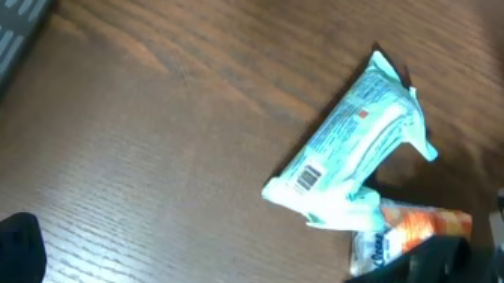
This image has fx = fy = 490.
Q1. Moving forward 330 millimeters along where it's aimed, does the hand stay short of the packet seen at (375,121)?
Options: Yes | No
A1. No

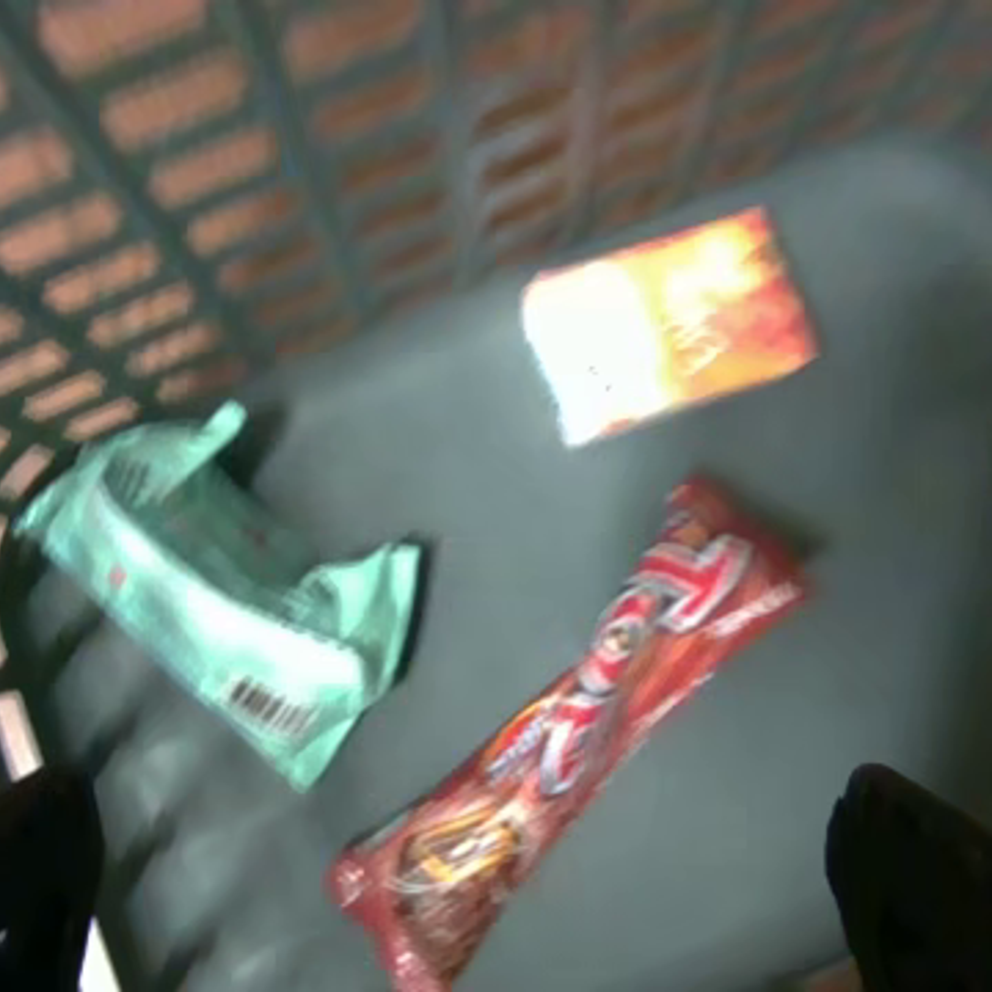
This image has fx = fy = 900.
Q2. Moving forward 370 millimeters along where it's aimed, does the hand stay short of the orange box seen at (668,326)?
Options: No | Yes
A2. No

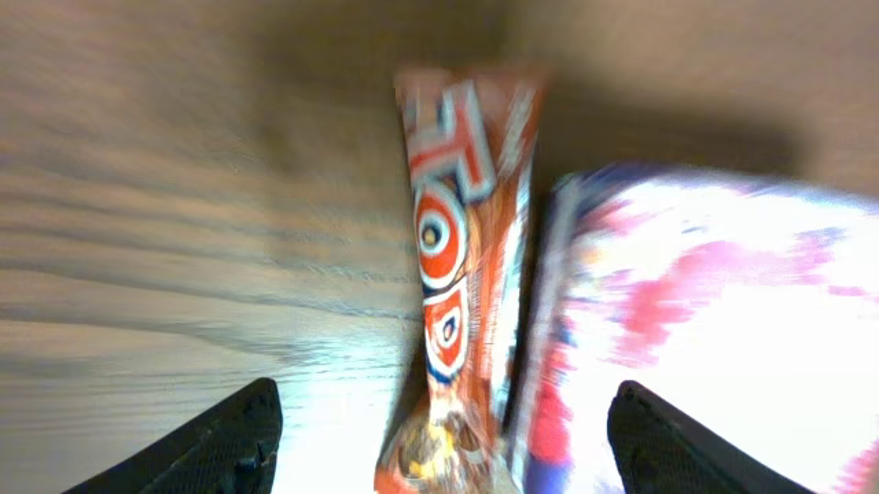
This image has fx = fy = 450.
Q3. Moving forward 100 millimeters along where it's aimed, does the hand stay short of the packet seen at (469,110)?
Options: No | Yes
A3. No

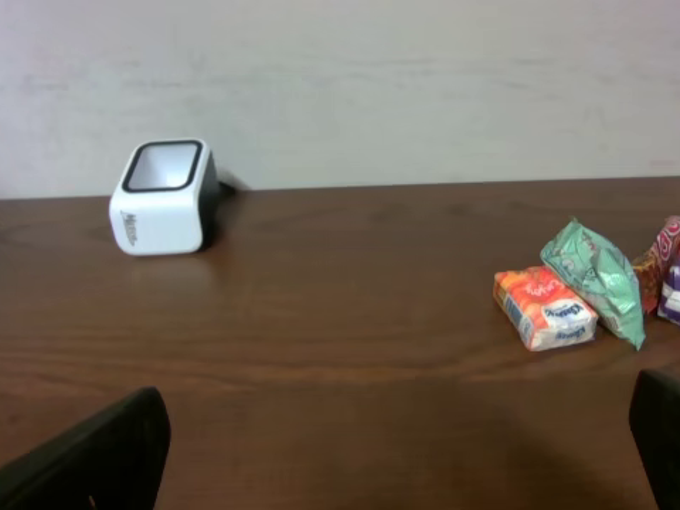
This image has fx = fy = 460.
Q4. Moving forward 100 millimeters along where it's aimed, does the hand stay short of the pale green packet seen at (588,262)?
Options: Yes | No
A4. Yes

